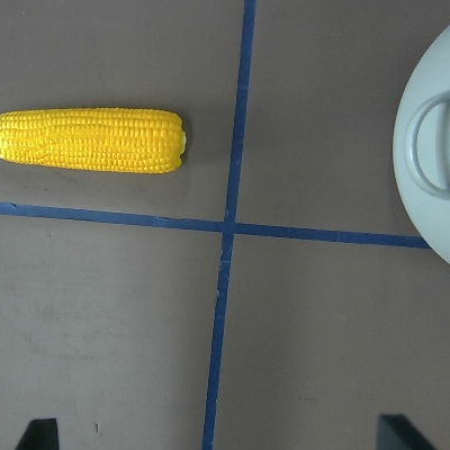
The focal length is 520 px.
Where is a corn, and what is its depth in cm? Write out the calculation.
Location: (88, 138)
Opposite edges: (70, 167), (73, 109)
Size in the image = √((73 − 70)² + (167 − 109)²) = 58 px
True size ≈ 4.6 cm
Depth = focal length × true size / size in the image = 520 × 4.6 / 58 = 41.2 cm
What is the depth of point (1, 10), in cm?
43.3
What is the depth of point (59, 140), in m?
0.40
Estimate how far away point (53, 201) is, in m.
0.45
